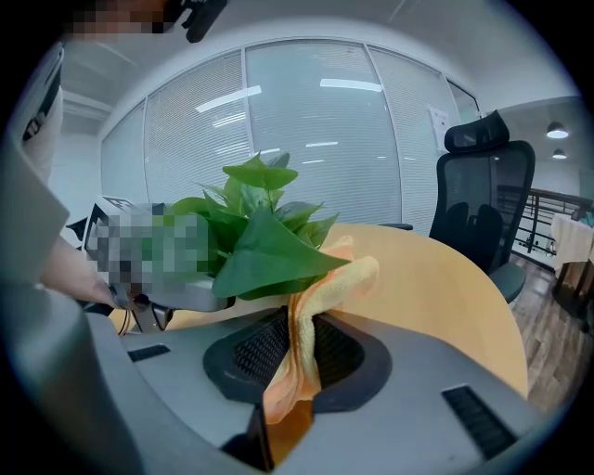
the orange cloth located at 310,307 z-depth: 0.097 m
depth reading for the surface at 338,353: 0.066 m
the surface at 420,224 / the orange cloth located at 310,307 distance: 1.475 m
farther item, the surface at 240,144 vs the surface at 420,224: the surface at 420,224
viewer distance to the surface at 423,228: 1.056 m
